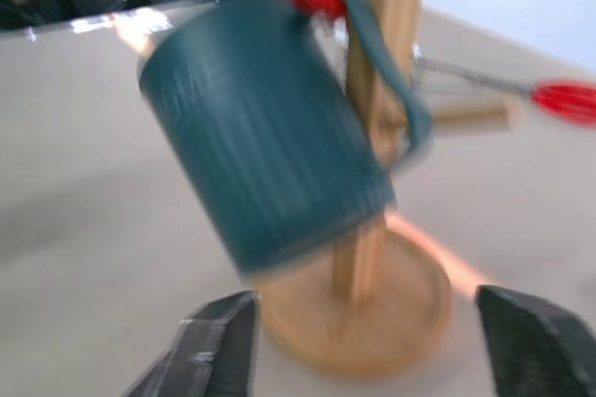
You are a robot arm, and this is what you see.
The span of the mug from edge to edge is 2.6 inches.
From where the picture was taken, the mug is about 6.5 inches away.
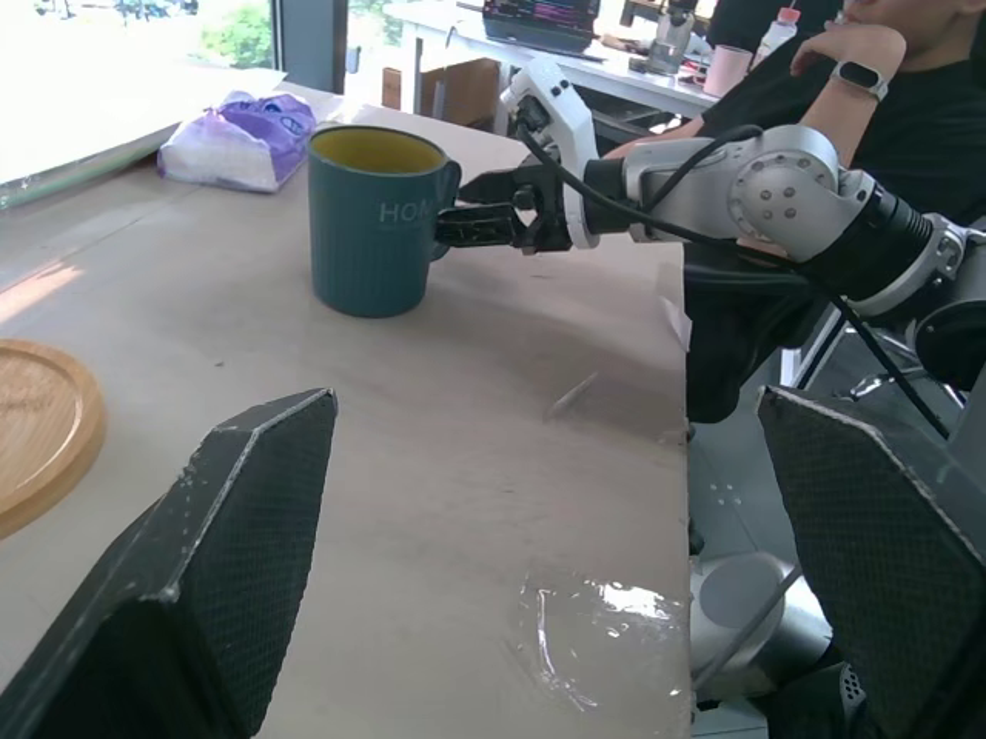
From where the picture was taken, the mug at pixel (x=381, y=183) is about 13.0 inches away.
